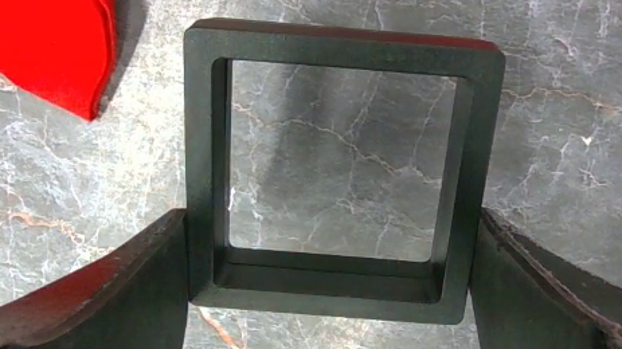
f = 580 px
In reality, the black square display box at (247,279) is 7 centimetres wide.
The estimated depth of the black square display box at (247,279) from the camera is 15 centimetres.
